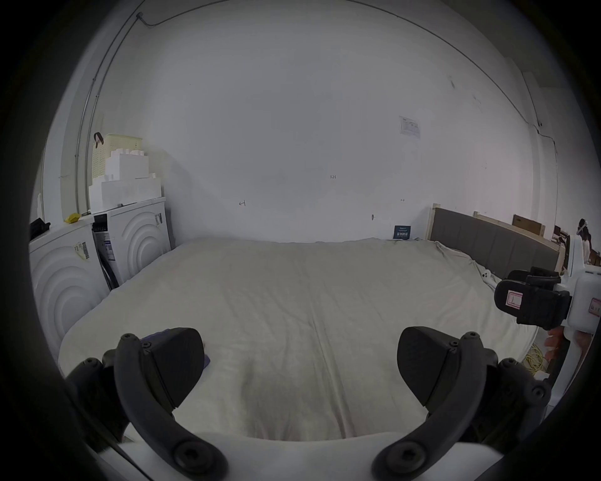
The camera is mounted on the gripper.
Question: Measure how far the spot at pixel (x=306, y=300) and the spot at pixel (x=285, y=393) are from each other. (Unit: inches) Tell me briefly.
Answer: approx 13.4 in

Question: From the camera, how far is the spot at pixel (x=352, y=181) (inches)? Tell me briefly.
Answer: Around 48.5 in.

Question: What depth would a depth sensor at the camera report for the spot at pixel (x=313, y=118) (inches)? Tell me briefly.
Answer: The depth is 42.3 in.

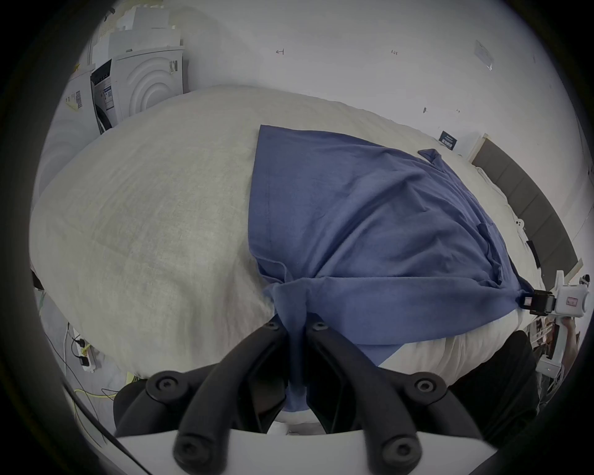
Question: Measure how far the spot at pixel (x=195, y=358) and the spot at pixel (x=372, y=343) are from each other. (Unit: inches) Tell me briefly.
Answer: approx 5.3 in

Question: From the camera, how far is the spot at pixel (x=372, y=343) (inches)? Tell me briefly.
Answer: Around 4.6 in.

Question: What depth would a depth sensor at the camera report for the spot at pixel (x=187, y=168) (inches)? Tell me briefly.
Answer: The depth is 7.6 in.

